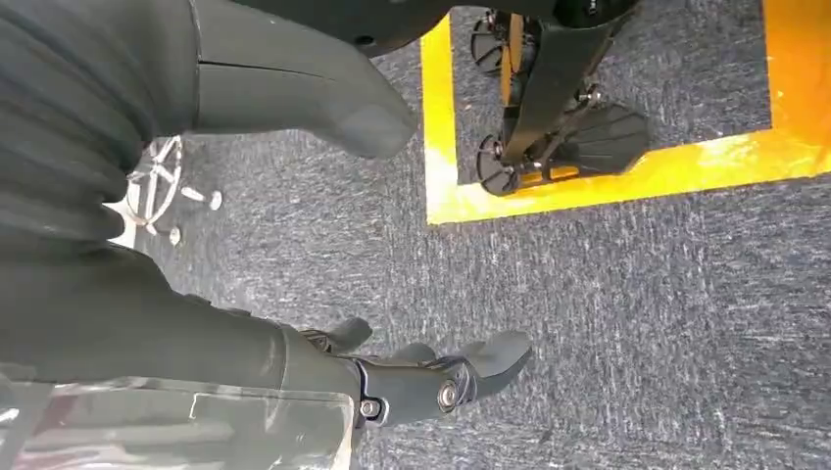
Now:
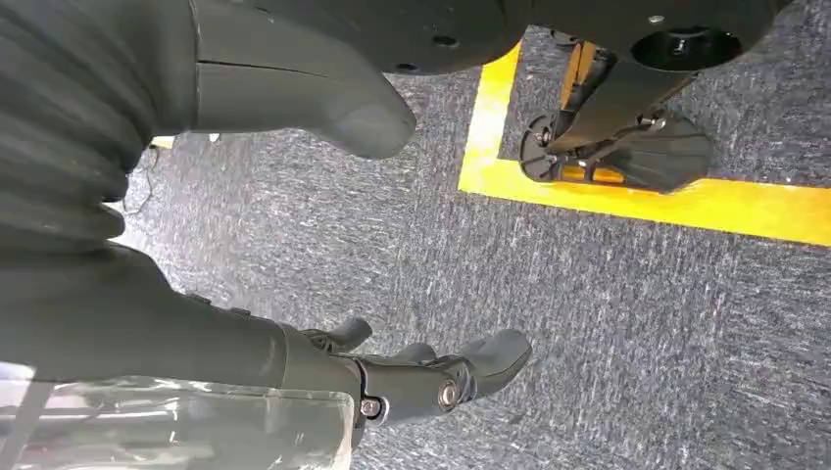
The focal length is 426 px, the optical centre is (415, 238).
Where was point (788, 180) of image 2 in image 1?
[720, 134]
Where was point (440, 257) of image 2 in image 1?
[427, 293]
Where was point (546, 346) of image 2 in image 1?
[554, 350]
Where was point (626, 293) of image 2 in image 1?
[614, 275]
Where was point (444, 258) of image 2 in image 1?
[431, 293]
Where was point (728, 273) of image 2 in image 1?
[699, 229]
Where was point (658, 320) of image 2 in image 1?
[651, 292]
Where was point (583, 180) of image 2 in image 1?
[542, 182]
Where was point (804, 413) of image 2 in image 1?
[813, 340]
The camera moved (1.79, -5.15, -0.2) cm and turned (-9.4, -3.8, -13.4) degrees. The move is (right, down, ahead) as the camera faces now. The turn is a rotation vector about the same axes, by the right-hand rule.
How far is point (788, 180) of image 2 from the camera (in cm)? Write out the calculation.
In image 1: (720, 134)
Lens distortion: small
With the camera's turn undone = (720, 134) rotated by (9.4, 3.8, 13.4) degrees = (806, 135)
Shift in y = 135 - 180 = -45 px
Pixels from centre = 135 - 238 = -103 px
Depth = (focal length * move down - pixels from centre * move ahead) / shift = (426 * (-5.15) - (-103) * (-0.2)) / (-45) = (-2193.9 - 20.6) / (-45) = -2214.5 / (-45) = 49.2 cm
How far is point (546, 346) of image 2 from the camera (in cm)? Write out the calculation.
In image 1: (554, 350)
Lens distortion: small
With the camera's turn undone = (554, 350) rotated by (9.4, 3.8, 13.4) degrees = (559, 312)
Shift in y = 312 - 346 = -34 px
Pixels from centre = 312 - 238 = 74 px
Depth = (focal length * move down - pixels from centre * move ahead) / shift = (426 * (-5.15) - 74 * (-0.2)) / (-34) = (-2193.9 - (-14.8)) / (-34) = -2179.1 / (-34) = 64.1 cm
